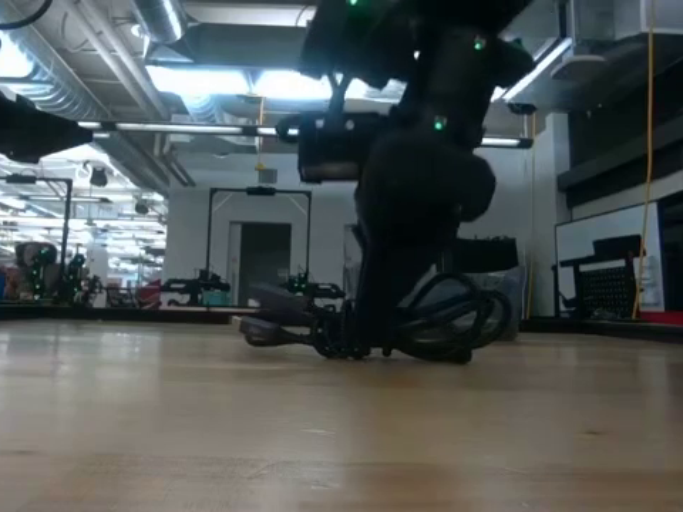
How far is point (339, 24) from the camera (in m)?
0.29
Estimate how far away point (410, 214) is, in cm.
25.8
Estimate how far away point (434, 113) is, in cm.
28.9
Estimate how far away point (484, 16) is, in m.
0.31
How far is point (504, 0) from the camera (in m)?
0.30
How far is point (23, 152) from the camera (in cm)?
41.5
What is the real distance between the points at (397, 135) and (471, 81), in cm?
10.5
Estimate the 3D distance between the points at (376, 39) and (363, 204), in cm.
11.0
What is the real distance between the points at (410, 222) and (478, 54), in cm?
12.5
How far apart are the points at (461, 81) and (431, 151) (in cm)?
10.0
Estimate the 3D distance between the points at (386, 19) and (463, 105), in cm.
7.1
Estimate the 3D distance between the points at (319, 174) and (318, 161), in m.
0.03
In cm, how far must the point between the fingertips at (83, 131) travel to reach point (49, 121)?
3.0
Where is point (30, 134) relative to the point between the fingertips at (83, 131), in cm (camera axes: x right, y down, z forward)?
-2.9, 1.0, -2.9
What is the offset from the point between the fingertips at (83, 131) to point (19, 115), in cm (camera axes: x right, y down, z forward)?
-3.6, -0.4, -3.2
